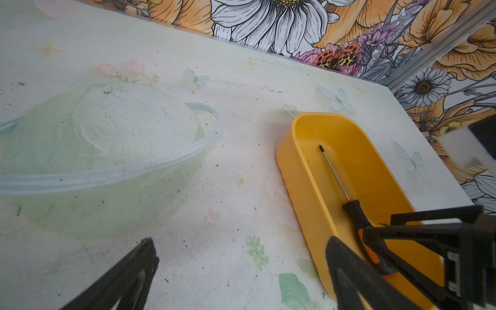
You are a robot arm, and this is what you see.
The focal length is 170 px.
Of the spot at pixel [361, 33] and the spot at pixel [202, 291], the spot at pixel [202, 291] is lower.
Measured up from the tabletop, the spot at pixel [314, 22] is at 81mm.
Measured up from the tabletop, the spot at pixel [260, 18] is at 50mm.
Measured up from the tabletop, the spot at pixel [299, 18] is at 77mm.
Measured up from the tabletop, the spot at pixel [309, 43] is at 33mm.
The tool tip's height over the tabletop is 114mm.
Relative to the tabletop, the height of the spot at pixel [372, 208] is 20mm.
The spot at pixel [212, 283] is 0mm above the tabletop.
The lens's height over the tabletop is 214mm.
